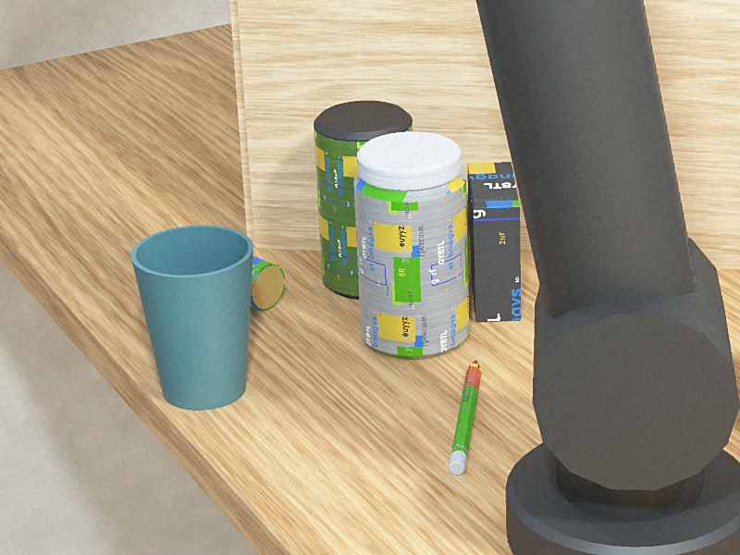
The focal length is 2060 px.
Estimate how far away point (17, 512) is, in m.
2.019
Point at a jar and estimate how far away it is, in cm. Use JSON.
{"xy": [412, 245], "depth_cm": 127.0}
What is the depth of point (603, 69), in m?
0.965
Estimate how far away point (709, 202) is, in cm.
139.3
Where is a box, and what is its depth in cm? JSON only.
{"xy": [494, 241], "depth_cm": 132.9}
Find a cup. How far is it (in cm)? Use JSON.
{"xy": [197, 312], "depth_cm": 122.5}
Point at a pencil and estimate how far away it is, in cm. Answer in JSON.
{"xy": [465, 419], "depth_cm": 122.3}
